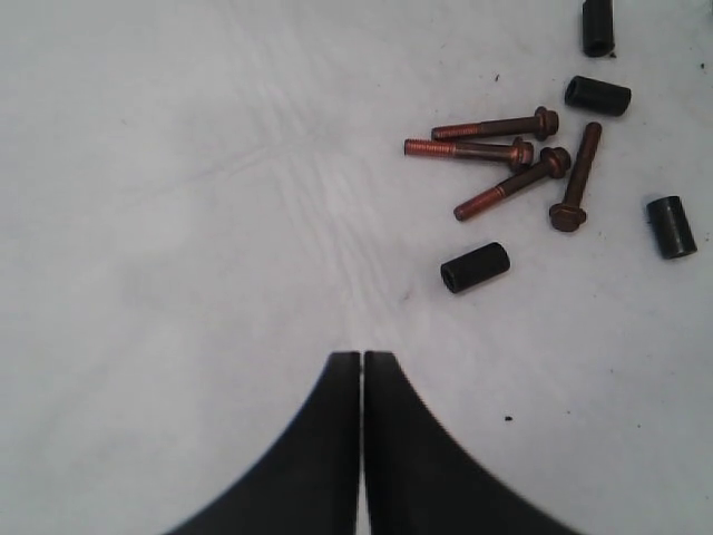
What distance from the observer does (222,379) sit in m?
0.272

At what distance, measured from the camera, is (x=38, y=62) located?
30.6 cm

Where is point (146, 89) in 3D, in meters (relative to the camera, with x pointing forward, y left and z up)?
(0.308, 0.117, 0.086)

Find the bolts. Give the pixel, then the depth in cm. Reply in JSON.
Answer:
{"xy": [511, 184], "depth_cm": 30.9}

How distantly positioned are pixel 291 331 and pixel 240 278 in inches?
1.52

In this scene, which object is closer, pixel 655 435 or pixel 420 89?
pixel 655 435

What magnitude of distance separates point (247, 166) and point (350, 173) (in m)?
0.057

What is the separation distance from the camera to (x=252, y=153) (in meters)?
0.305

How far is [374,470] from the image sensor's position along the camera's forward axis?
94mm

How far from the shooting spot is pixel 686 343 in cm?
30.1

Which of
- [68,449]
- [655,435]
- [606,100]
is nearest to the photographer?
[68,449]

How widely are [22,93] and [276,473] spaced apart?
30.5 cm

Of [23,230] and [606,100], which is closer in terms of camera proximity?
[23,230]

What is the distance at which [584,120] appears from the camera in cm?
33.1

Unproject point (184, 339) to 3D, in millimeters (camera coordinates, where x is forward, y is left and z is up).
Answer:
(276, 86, -48)

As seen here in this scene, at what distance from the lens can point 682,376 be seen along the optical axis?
29.6cm

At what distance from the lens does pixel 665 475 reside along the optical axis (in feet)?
0.926
